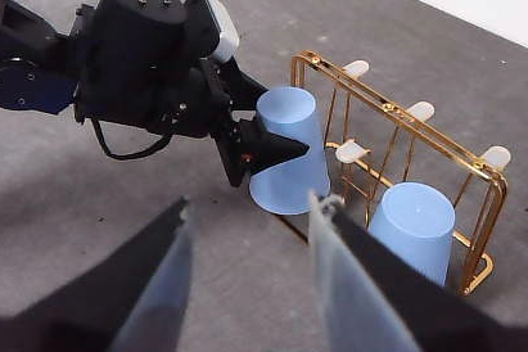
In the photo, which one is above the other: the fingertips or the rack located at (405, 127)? the rack located at (405, 127)
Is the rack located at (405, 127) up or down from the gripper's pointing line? down
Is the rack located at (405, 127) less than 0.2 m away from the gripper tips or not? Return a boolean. false
